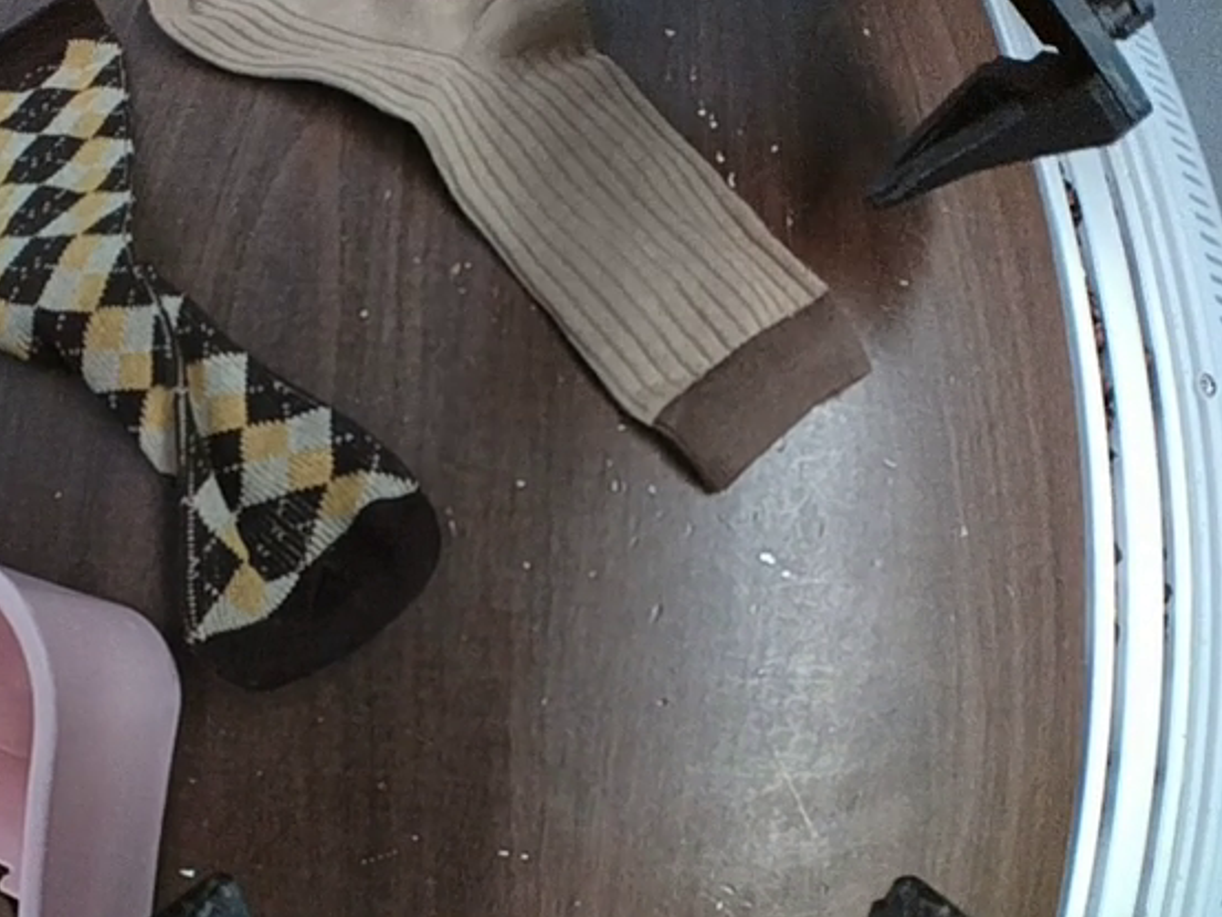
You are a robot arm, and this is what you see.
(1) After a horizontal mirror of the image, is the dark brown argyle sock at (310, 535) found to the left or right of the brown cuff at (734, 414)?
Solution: Right
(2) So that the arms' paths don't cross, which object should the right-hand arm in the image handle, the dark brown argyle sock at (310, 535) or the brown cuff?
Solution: The brown cuff
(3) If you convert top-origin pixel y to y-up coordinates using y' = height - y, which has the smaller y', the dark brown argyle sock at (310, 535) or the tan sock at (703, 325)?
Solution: The dark brown argyle sock
